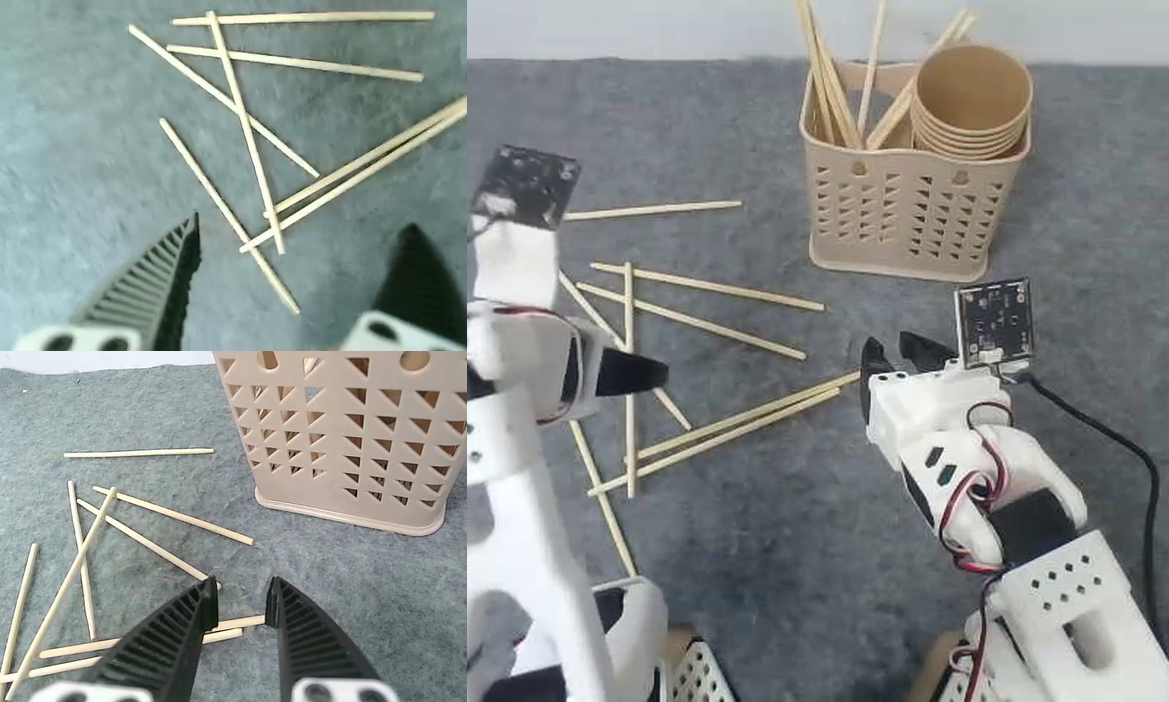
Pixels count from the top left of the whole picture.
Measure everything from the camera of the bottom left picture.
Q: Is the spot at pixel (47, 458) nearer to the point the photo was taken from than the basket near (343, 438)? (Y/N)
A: N.
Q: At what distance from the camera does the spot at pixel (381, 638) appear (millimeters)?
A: 206 millimeters.
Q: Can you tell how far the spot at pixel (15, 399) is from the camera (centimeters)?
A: 53.6 centimeters.
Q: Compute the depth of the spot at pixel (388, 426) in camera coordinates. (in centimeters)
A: 17.4 centimeters.
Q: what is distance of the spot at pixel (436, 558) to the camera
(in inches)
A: 8.8 inches.
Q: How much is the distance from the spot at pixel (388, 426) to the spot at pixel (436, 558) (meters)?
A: 0.105 meters.
